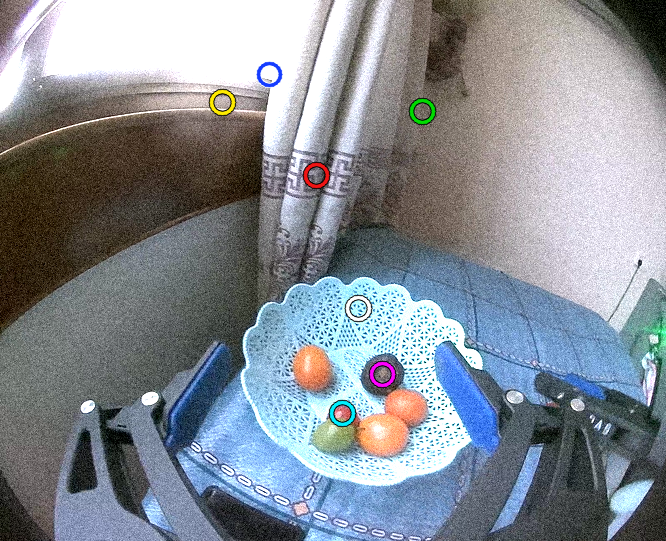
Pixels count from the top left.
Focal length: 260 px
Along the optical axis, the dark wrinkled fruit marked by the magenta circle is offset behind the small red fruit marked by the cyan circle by 3.2 centimetres.
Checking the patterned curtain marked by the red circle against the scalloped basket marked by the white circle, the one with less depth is the patterned curtain.
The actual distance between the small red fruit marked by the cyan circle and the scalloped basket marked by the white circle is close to 13.0 centimetres.
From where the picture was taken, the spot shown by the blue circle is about 33.8 centimetres away.
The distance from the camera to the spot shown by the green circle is 90.2 centimetres.
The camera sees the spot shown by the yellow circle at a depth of 29.3 centimetres.
